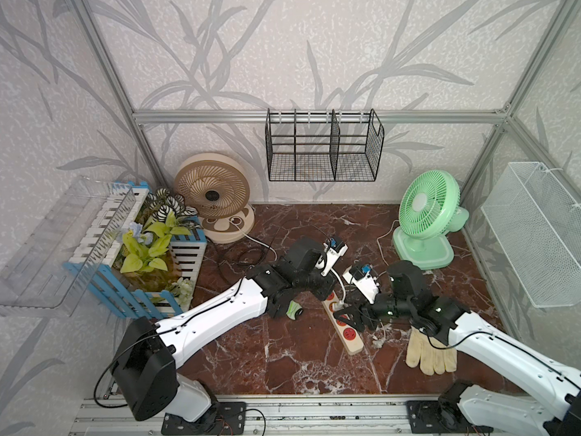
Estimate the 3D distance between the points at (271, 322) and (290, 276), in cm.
37.7
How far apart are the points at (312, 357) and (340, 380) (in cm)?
9.7
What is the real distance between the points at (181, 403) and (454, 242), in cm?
99.4
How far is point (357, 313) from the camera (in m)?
0.663
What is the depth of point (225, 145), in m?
1.071
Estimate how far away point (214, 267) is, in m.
1.039
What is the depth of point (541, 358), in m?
0.462
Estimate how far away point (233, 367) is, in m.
0.833
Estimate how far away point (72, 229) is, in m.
0.745
